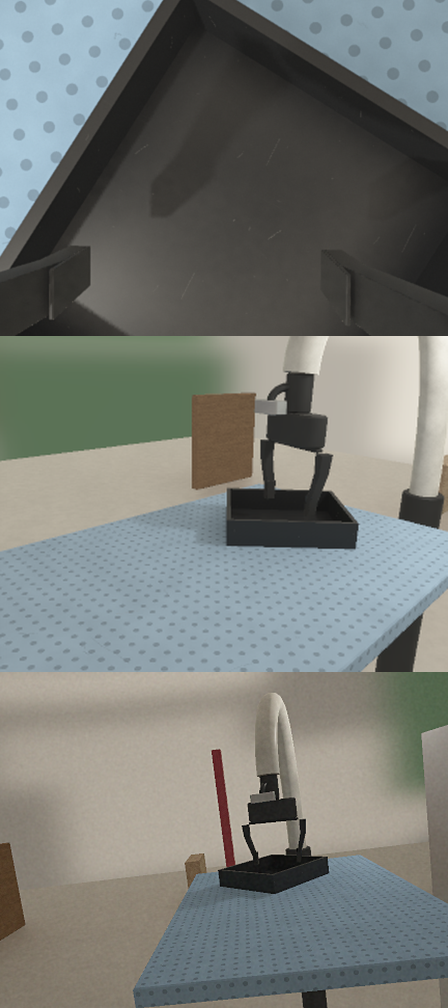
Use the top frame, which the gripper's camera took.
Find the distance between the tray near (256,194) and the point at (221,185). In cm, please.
about 2.1 centimeters
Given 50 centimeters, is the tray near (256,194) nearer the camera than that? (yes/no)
yes
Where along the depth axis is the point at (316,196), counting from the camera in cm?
about 20.7 centimeters
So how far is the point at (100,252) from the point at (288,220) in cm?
about 11.1 centimeters
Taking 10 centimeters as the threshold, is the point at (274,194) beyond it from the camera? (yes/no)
yes
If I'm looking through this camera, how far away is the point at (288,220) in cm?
about 20.7 centimeters
